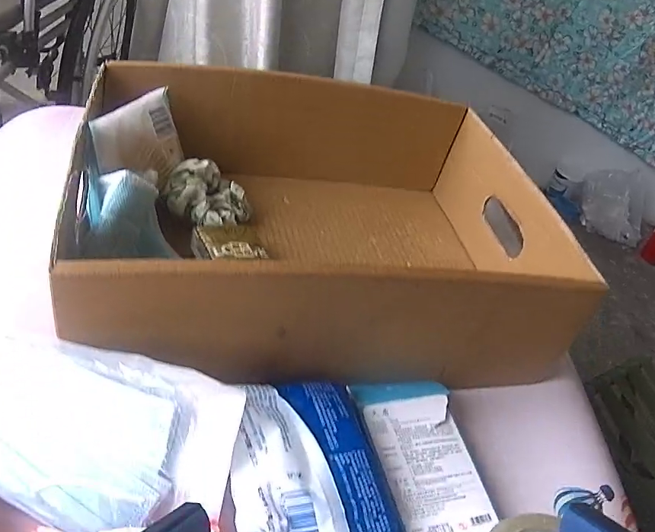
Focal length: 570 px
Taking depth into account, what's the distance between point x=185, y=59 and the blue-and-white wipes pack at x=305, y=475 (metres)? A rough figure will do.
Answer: Approximately 0.86 m
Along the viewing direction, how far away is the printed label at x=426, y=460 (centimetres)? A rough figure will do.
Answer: Approximately 35 cm
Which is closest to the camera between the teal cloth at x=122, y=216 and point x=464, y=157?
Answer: The teal cloth at x=122, y=216
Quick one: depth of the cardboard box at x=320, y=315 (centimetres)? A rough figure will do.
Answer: Approximately 32 cm
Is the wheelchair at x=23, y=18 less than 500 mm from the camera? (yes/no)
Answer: No
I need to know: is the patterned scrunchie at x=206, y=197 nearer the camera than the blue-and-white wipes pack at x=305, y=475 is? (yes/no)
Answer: No
